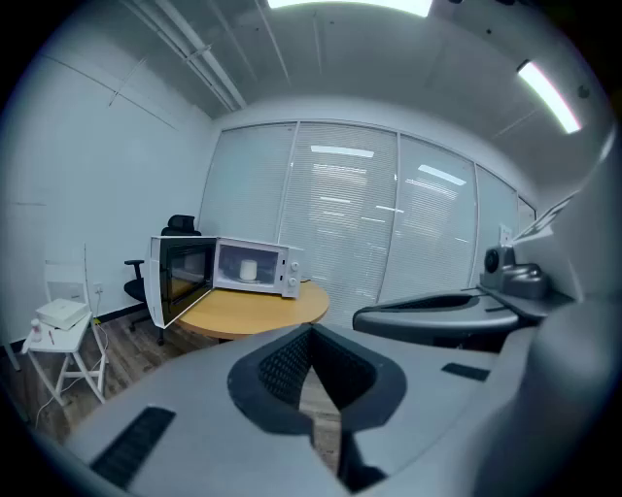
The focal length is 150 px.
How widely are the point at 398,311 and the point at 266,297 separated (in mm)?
714

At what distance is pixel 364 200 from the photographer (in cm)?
136.4

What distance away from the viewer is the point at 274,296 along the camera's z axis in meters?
0.742

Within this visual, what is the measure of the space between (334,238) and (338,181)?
0.591 m

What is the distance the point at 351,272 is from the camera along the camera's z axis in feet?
4.571

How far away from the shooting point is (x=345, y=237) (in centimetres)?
140.0

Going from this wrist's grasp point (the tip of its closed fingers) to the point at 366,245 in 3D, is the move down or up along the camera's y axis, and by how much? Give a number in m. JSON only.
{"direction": "up", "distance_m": 0.094}

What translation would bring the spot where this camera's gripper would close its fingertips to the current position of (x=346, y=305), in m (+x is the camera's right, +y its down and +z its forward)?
(0.348, 0.512, 1.291)

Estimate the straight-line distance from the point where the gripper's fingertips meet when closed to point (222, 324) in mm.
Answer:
463

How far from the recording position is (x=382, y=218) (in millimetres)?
1339

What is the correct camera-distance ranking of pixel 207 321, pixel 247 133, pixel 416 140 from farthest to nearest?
pixel 247 133, pixel 416 140, pixel 207 321

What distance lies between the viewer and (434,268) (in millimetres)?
1241

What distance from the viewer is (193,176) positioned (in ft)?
5.346

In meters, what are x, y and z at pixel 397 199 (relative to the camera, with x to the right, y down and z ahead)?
(0.859, -0.501, 1.306)

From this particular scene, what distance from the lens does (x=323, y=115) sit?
1395 mm

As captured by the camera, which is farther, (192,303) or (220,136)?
(220,136)

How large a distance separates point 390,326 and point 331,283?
1.384 m

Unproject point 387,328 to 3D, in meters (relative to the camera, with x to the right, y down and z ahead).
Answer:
(0.049, 0.051, 0.082)

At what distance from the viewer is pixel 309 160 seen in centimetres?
143.7

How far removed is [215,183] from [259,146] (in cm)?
76.4

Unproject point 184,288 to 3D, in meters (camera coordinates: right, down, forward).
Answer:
(-0.446, 0.139, 0.412)

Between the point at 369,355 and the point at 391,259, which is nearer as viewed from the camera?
the point at 369,355

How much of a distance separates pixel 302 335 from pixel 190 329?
500 millimetres

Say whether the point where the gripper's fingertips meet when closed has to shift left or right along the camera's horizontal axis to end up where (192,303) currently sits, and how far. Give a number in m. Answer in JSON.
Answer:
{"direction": "left", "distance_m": 0.452}

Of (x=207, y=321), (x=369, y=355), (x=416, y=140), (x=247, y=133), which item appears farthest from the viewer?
(x=247, y=133)

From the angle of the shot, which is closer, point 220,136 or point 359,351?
point 359,351

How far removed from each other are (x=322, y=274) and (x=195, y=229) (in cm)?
176.0
